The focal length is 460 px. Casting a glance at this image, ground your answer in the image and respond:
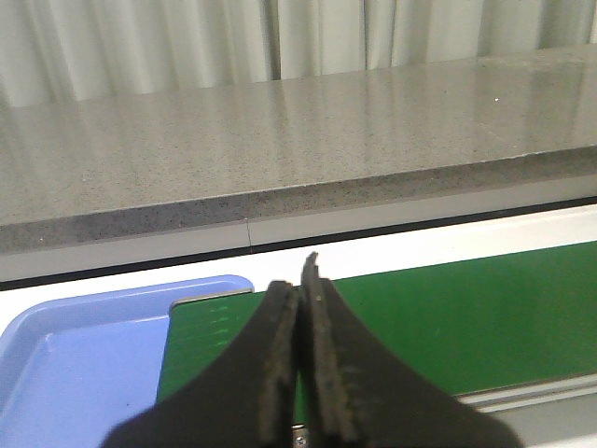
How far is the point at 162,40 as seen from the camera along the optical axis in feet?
3.423

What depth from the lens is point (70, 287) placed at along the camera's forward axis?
579 mm

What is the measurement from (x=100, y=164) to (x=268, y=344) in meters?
0.693

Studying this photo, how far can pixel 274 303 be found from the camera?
9.7 cm

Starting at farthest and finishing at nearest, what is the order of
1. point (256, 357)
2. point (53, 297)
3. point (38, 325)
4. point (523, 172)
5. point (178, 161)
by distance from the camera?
point (178, 161), point (523, 172), point (53, 297), point (38, 325), point (256, 357)

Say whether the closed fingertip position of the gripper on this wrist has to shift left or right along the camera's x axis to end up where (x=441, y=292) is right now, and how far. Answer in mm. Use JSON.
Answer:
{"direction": "right", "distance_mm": 128}

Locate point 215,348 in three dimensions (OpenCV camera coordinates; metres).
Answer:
(-0.068, 0.117, 0.376)

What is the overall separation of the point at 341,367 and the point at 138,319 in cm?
49.0

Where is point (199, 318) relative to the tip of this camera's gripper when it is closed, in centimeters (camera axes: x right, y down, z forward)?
(-8.8, 6.7, 29.1)

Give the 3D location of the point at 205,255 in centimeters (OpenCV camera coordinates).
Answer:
(-12.5, 6.7, 61.4)

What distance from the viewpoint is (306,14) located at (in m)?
1.043

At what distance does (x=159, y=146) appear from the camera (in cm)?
75.4

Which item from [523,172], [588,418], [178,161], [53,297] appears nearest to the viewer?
[588,418]

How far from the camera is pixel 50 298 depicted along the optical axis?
1.841ft

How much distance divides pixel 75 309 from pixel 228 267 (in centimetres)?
17.9

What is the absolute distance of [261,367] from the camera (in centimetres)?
7.2

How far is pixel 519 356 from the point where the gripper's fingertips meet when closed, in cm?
28.8

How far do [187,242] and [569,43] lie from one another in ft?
3.814

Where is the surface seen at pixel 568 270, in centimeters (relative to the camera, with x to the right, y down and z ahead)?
(24.5, 5.9, 42.2)

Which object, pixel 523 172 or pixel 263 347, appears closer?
pixel 263 347

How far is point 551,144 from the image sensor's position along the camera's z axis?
638mm

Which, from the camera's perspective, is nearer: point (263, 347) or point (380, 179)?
point (263, 347)

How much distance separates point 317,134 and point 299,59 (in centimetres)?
41.7

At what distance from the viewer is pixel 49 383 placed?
1.478ft

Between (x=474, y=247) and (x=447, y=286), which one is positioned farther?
(x=474, y=247)

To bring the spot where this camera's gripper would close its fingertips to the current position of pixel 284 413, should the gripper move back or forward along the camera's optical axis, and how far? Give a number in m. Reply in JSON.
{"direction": "back", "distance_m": 0.057}

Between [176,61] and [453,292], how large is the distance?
0.885 m
